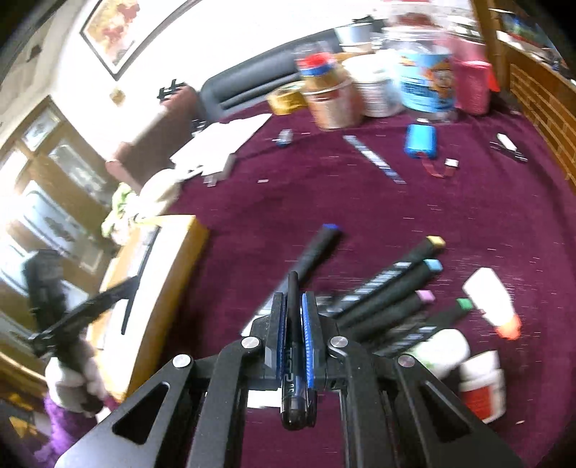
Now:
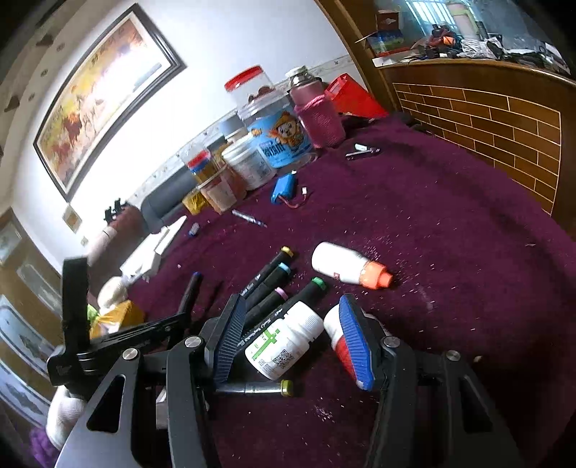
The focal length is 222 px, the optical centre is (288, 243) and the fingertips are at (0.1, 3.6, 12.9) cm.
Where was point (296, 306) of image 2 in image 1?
[447, 333]
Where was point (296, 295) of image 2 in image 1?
[441, 312]
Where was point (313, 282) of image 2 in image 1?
[458, 303]
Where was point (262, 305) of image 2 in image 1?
[403, 307]
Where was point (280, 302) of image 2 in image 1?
[421, 310]
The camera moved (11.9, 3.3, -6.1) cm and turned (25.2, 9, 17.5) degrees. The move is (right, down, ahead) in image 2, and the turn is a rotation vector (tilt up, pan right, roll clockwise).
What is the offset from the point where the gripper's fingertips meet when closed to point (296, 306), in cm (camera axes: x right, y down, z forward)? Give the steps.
Match in image 1: (447, 333)
Lens distortion: too large to triangulate
Estimated depth ≈ 16.4 cm
Right of the camera ≈ 0.5 cm
Down from the camera ≈ 4.8 cm
From the fingertips = (right, down, depth) - fingertips = (0.5, 4.8, 16.4) - (0.1, 3.6, 12.9) = (0.4, 1.2, 3.5) cm
Between the fingers? no
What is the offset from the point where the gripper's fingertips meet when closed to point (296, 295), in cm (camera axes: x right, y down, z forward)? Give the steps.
Match in image 1: (441, 312)
Lens distortion: too large to triangulate
Estimated depth ≈ 19.4 cm
Right of the camera = (x - centre x) · depth / focal length = (296 - 288) · 19.4 / 222 = 0.7 cm
Down from the camera = (y - centre y) · depth / focal length = (295 - 243) · 19.4 / 222 = 4.5 cm
From the fingertips = (right, down, depth) - fingertips = (0.7, 4.5, 19.4) - (0.1, 3.6, 12.9) = (0.6, 0.9, 6.5) cm
Between the fingers? no
